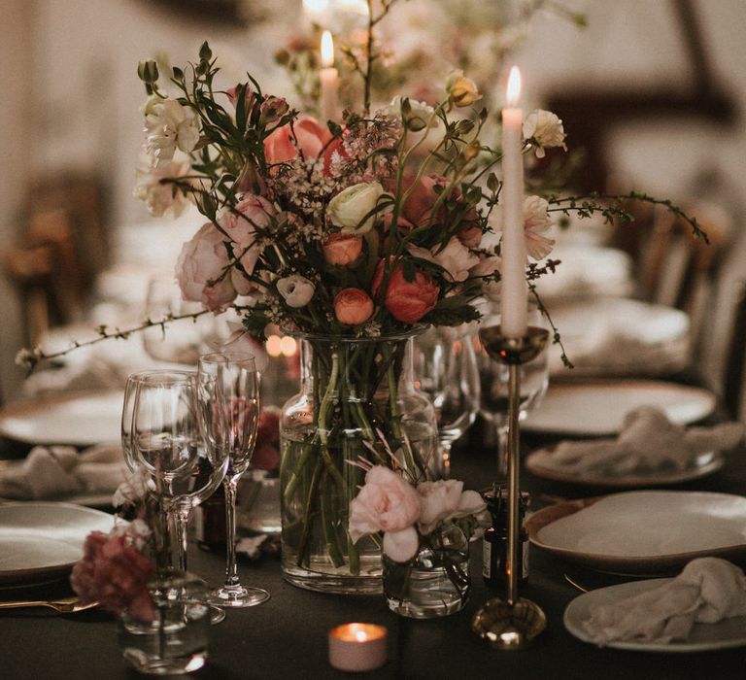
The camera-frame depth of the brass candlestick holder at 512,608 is 4.5 ft.
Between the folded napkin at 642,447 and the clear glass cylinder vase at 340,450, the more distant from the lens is the folded napkin.
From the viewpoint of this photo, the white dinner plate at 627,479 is 5.8 ft away.
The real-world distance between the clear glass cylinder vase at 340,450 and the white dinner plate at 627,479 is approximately 1.4 ft.
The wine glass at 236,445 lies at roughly 4.7 ft from the camera.
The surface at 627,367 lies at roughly 7.7 ft from the camera.
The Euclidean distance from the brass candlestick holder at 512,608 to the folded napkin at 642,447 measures 1.6 ft.
